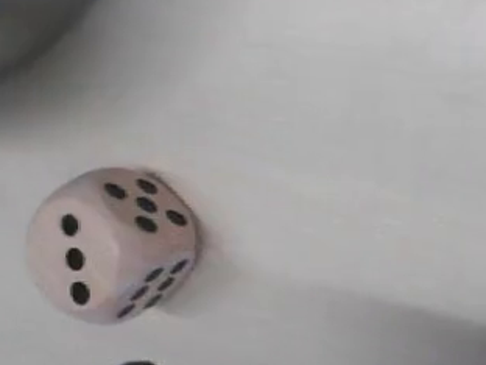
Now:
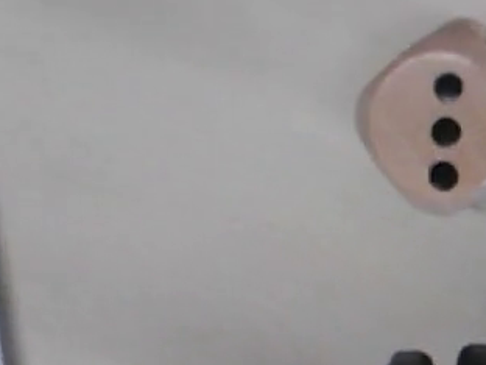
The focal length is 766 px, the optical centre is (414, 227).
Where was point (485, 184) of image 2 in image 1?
[108, 295]
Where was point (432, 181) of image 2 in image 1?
[74, 299]
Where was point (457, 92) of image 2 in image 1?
[76, 227]
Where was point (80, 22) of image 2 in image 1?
out of view
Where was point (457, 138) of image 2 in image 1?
[83, 262]
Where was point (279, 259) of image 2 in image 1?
out of view
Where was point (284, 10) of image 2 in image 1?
[15, 177]
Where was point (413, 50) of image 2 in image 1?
[46, 200]
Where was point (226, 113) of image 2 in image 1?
out of view
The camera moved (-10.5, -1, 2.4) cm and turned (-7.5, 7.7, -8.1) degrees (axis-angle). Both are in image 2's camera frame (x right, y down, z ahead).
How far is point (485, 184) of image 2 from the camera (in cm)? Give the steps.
In image 1: (108, 295)
Lens distortion: small
Corrected for the turn = (108, 295) rotated by (7.5, -7.7, 8.1) degrees = (-19, 142)
Disparity in x = -19 − 485 = -504 px
Pixels from centre = -19 − 414 = -433 px
Depth = (focal length × move right − pixels from centre × move ahead) ÷ disparity = (766 × (-10.5) − (-433) × 2.4) ÷ (-504) = (-8043 − (-1039.2)) ÷ (-504) = -7003.8 ÷ (-504) = 13.9 cm
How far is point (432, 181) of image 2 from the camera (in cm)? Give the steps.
In image 1: (74, 299)
Lens distortion: small
Corrected for the turn = (74, 299) rotated by (7.5, -7.7, 8.1) degrees = (-58, 140)
Disparity in x = -58 − 432 = -490 px
Pixels from centre = -58 − 414 = -472 px
Depth = (focal length × move right − pixels from centre × move ahead) ÷ disparity = (766 × (-10.5) − (-472) × 2.4) ÷ (-490) = (-8043 − (-1132.8)) ÷ (-490) = -6910.2 ÷ (-490) = 14.1 cm
